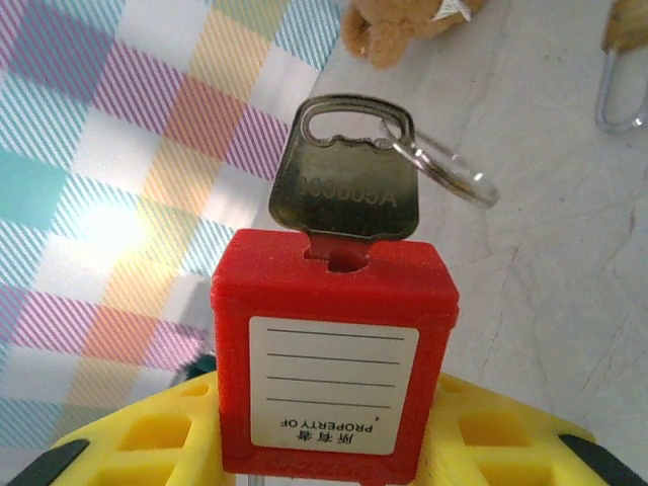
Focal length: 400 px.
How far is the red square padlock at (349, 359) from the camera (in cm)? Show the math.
Real span ~ 3.6 cm
Edge pixels: (216, 349), (439, 367)
Span in the image = sqrt((439 - 216)**2 + (367 - 349)**2) = 224 px
Distance = focal length * real span / span in the image = 400 * 3.6 / 224 = 6.4 cm
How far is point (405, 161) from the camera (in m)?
0.06
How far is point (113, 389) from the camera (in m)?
0.63
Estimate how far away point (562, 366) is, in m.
0.18
